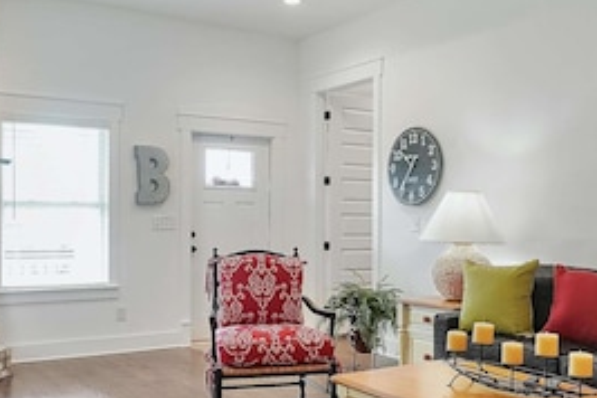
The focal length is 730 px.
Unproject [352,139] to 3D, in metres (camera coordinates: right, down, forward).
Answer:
(0.55, -0.59, 7.35)

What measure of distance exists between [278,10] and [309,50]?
0.94m

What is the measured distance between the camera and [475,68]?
5.36 metres

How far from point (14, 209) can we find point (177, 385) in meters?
2.13

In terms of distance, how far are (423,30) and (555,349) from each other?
3.72 m

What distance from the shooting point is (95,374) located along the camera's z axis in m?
5.48

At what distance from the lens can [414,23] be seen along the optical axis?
5974mm

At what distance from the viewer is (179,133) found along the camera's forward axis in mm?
6711

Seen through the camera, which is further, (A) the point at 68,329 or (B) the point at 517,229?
(A) the point at 68,329

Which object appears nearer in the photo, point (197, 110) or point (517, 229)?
point (517, 229)

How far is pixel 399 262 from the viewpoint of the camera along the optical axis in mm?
6035

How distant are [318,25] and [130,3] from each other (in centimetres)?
173

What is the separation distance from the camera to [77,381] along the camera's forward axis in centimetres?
526

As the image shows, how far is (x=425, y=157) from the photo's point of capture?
18.9 feet

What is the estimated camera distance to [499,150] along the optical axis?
5141 mm

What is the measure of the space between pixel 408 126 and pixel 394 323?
1.63 m

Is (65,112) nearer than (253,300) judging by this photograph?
No

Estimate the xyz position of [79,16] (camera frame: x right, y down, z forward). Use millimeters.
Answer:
(-1851, -1541, 6297)

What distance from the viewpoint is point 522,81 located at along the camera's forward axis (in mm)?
4981

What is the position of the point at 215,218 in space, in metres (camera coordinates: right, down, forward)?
(-0.78, 0.19, 6.94)

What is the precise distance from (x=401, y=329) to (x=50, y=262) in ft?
9.90

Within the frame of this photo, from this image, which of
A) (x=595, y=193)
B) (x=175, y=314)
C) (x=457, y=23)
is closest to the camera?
(x=595, y=193)

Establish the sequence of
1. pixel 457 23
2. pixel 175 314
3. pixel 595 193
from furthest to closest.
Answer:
pixel 175 314
pixel 457 23
pixel 595 193
